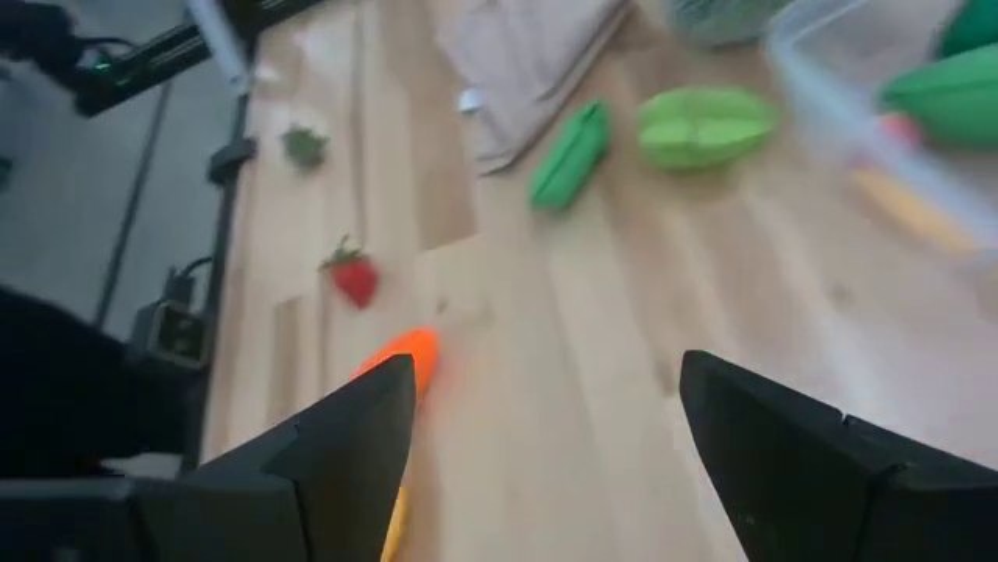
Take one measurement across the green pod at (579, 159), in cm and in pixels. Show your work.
Real size ≈ 3.0 cm
Endpoints: (554, 146), (594, 168)
Size in pixels = √((594 - 554)² + (168 - 146)²) = 46 px
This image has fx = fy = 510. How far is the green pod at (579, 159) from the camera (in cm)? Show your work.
Distance = focal length · real size / size in pixels = 510 · 3.0 / 46 = 33.3 cm
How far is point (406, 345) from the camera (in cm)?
30.9
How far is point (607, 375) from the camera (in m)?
0.29
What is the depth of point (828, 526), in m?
0.07
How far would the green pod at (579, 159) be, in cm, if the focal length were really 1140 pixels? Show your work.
Distance = focal length · real size / size in pixels = 1140 · 3.0 / 46 = 74.3 cm
